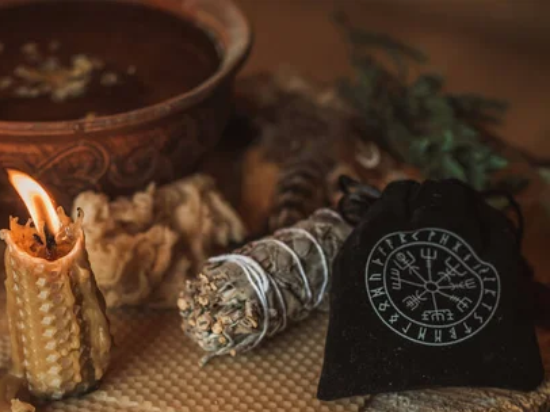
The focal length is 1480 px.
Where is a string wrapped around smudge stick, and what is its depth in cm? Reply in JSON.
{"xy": [262, 286], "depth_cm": 65.4}
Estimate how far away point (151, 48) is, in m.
0.770
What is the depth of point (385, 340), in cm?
64.0
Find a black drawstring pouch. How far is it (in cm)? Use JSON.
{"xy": [430, 294], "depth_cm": 64.5}
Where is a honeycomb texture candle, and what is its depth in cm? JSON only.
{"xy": [54, 309], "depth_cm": 62.5}
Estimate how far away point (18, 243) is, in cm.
61.3
